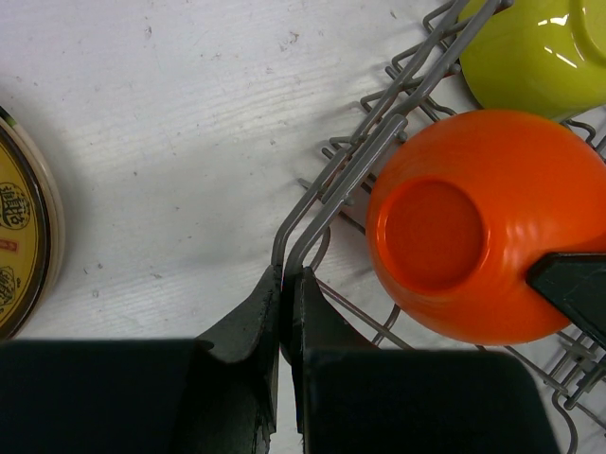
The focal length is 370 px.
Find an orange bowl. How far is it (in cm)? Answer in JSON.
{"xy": [489, 191], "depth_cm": 13.0}
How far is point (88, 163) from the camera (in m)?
0.19
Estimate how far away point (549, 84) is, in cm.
18.6
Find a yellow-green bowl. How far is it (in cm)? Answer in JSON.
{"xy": [535, 61], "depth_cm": 18.1}
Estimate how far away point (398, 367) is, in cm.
3.3
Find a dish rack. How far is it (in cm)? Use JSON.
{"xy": [579, 369], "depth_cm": 29.4}
